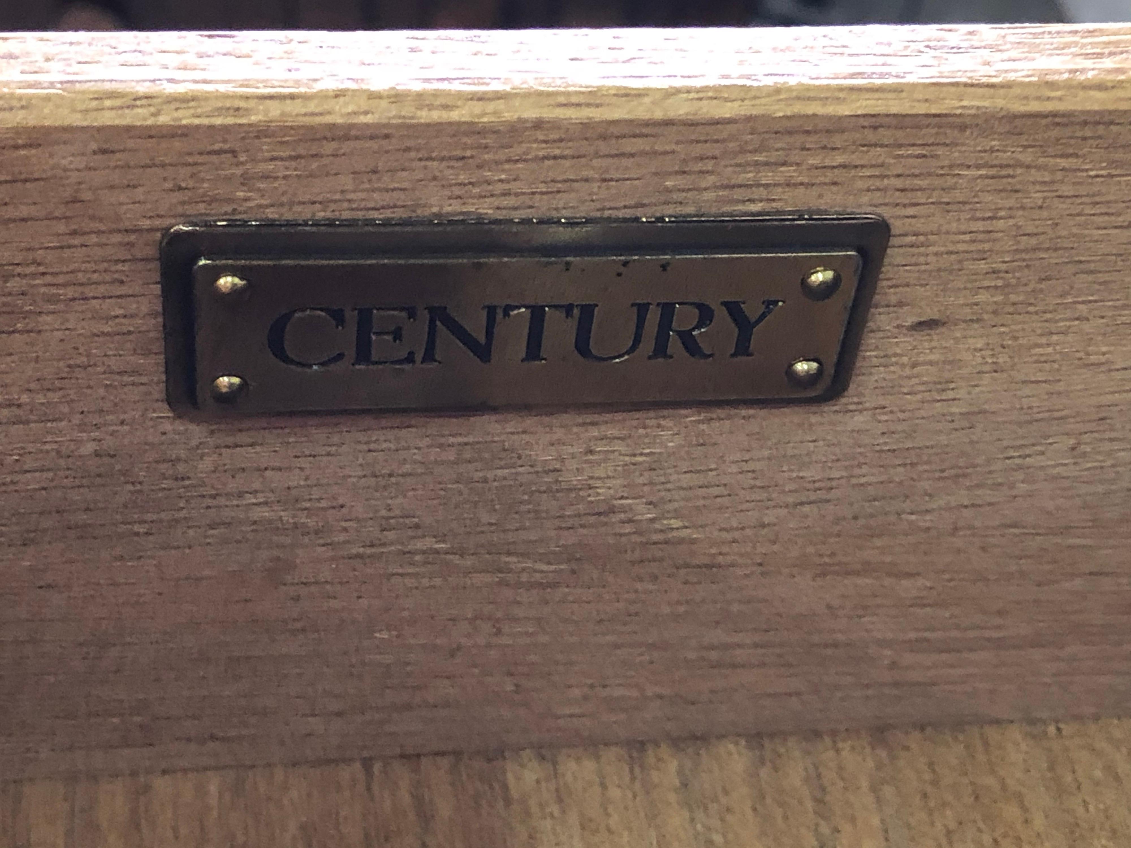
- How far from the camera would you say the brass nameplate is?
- 13.3 centimetres
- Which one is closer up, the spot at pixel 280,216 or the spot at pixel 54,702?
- The spot at pixel 280,216
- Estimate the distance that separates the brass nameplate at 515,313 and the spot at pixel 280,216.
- 1.8 centimetres
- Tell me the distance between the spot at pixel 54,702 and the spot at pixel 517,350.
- 5.7 centimetres
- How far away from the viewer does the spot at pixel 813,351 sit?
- 14.0 centimetres
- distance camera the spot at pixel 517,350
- 13.6 centimetres
